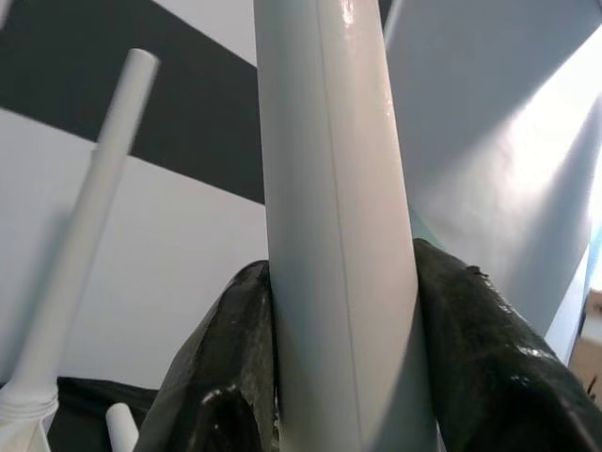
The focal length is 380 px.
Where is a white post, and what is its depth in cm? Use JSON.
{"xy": [354, 395], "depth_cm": 6.7}
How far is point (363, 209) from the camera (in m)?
0.076
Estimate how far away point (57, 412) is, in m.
0.390
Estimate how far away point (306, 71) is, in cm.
8.3
